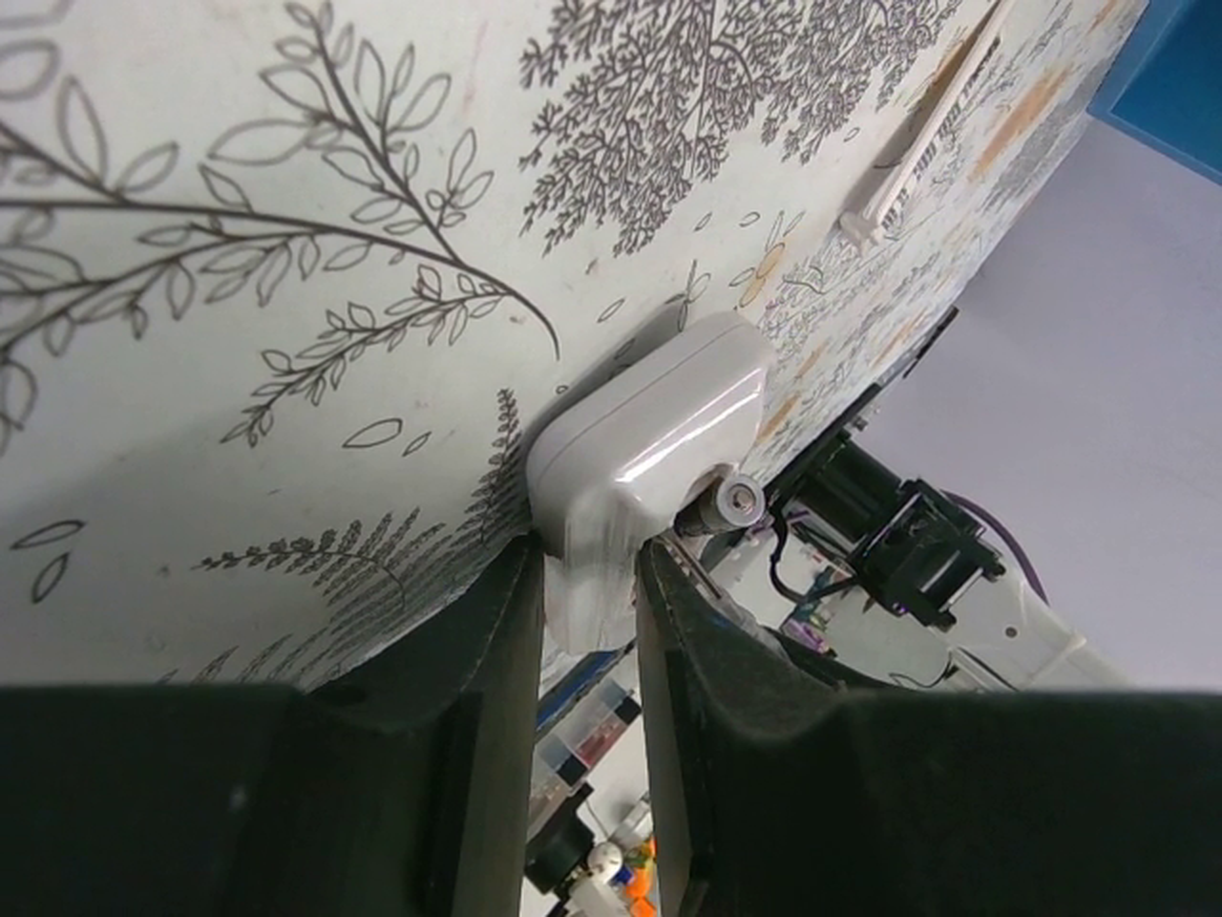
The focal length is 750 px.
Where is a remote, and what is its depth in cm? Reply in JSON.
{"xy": [650, 446], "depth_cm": 12.5}
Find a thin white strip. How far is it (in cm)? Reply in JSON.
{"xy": [936, 119], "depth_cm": 16.5}
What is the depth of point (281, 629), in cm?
9.9
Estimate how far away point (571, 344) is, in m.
0.110
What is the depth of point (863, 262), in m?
0.239
